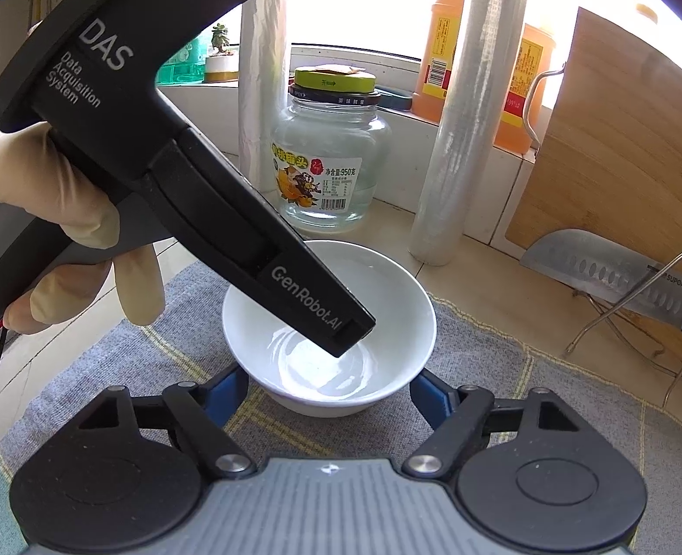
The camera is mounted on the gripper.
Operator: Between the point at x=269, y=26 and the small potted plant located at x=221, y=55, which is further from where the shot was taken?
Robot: The small potted plant located at x=221, y=55
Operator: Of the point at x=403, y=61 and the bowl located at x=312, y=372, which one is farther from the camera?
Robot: The point at x=403, y=61
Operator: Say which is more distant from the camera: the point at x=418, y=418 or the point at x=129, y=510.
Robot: The point at x=418, y=418
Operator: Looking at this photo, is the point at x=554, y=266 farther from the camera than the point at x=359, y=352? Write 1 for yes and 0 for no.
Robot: 1
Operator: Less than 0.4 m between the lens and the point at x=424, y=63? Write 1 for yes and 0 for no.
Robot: 1
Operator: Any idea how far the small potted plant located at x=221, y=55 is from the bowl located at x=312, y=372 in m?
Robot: 0.510 m
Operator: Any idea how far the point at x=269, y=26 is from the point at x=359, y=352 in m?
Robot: 0.314 m
